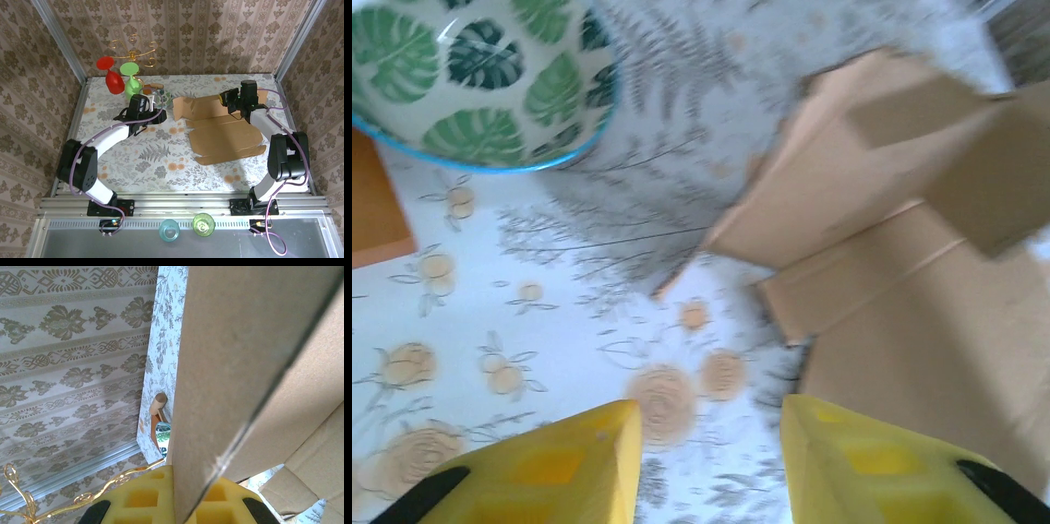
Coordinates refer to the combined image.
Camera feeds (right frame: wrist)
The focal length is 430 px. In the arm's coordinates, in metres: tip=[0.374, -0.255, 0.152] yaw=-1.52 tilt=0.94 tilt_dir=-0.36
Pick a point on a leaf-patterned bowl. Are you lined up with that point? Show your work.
Leaf-patterned bowl: at (482, 76)
Where the gripper would land if lowered straight down: (577, 427)
Gap right in the picture ≈ -0.071 m
Gap up in the picture ≈ 0.168 m
Picture right, in the arm's axes = (cos(yaw), sin(yaw)) = (cos(-1.52), sin(-1.52)) = (0.051, -0.999)
Picture up, in the arm's axes = (-sin(yaw), cos(yaw)) = (0.999, 0.051)
Move = gap right · picture right + gap up · picture up = -0.071 · (0.051, -0.999) + 0.168 · (0.999, 0.051) = (0.164, 0.079) m
Goal = tip + move = (0.374, -0.255) + (0.164, 0.079) = (0.538, -0.176) m
Length of the move = √(0.164² + 0.079²) = 0.182 m
Lined up (within 0.02 m)? 0.182 ≥ 0.02, so no
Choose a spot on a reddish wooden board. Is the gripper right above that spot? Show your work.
Reddish wooden board: at (374, 208)
Where the gripper would land if lowered straight down: (577, 427)
Gap right in the picture ≈ -0.097 m
Gap up in the picture ≈ 0.083 m
Picture right, in the arm's axes = (cos(yaw), sin(yaw)) = (cos(-1.52), sin(-1.52)) = (0.051, -0.999)
Picture up, in the arm's axes = (-sin(yaw), cos(yaw)) = (0.999, 0.051)
Move = gap right · picture right + gap up · picture up = -0.097 · (0.051, -0.999) + 0.083 · (0.999, 0.051) = (0.078, 0.101) m
Goal = tip + move = (0.374, -0.255) + (0.078, 0.101) = (0.452, -0.154) m
Length of the move = √(0.078² + 0.101²) = 0.128 m
Lined up (within 0.02 m)? 0.128 ≥ 0.02, so no
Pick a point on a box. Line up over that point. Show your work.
Box: at (897, 274)
Where the gripper would land if lowered straight down: (577, 427)
Gap right in the picture ≈ 0.246 m
Gap up in the picture ≈ 0.117 m
Picture right, in the arm's axes = (cos(yaw), sin(yaw)) = (cos(-1.52), sin(-1.52)) = (0.051, -0.999)
Picture up, in the arm's axes = (-sin(yaw), cos(yaw)) = (0.999, 0.051)
Move = gap right · picture right + gap up · picture up = 0.246 · (0.051, -0.999) + 0.117 · (0.999, 0.051) = (0.129, -0.240) m
Goal = tip + move = (0.374, -0.255) + (0.129, -0.240) = (0.503, -0.495) m
Length of the move = √(0.129² + (-0.240)²) = 0.272 m
Lined up before the move (within 0.02 m)? 0.272 ≥ 0.02, so no
